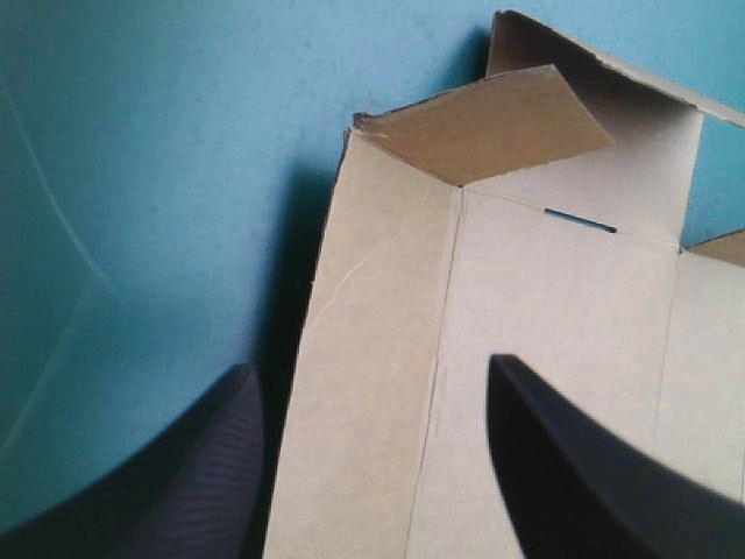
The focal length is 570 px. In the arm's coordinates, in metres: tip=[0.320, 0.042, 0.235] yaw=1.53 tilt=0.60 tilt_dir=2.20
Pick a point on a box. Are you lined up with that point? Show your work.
Box: at (548, 302)
Spot straight below the gripper: (200, 321)
Error right in the picture ≈ 0.214 m
Error up in the picture ≈ -0.005 m (measured in the arm's xy plane; from this camera angle, the point appears above the landing spot)
Picture right, in the arm's axes = (cos(yaw), sin(yaw)) = (cos(1.53), sin(1.53)) = (0.041, 0.999)
Picture up, in the arm's axes = (-sin(yaw), cos(yaw)) = (-0.999, 0.041)
Move = error right · picture right + error up · picture up = 0.214 · (0.041, 0.999) + (-0.005) · (-0.999, 0.041) = (0.014, 0.214) m
Goal = tip + move = (0.320, 0.042) + (0.014, 0.214) = (0.334, 0.256) m
Distance to move = √(0.014² + 0.214²) = 0.214 m
Lined up (within 0.02 m)? 0.214 ≥ 0.02, so no
